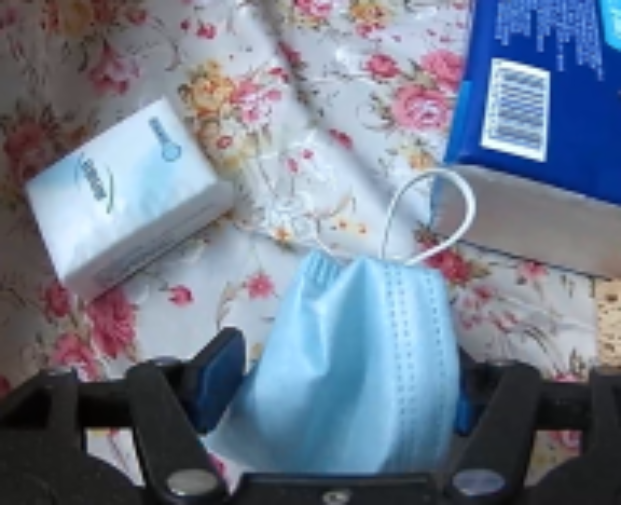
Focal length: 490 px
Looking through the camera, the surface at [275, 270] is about 17.9 cm away.
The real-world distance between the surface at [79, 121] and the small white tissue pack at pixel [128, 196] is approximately 6.3 cm.
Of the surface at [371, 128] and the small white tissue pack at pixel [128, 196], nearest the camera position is the small white tissue pack at pixel [128, 196].
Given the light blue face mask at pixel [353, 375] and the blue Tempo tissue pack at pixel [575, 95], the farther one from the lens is the blue Tempo tissue pack.
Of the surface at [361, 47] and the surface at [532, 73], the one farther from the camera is the surface at [361, 47].
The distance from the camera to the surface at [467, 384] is 10.5 cm.
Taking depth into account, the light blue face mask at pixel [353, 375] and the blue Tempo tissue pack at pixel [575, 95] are 11.2 cm apart.
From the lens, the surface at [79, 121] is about 19.4 cm away.
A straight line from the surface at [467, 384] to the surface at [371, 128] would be 12.8 cm long.
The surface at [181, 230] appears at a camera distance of 17.6 cm.
